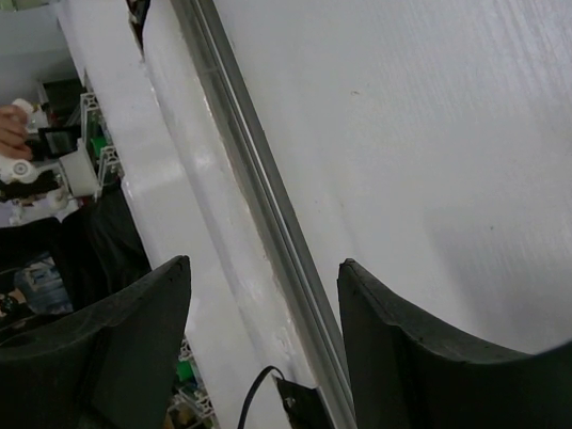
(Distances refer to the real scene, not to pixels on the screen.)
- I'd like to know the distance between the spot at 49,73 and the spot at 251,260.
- 109.8 in
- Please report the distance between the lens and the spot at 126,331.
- 3.5 in
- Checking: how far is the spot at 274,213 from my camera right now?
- 14.0 in
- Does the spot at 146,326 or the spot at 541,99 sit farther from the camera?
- the spot at 541,99
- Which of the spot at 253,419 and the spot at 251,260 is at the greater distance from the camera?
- the spot at 253,419
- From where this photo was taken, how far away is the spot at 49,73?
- 102.2 in
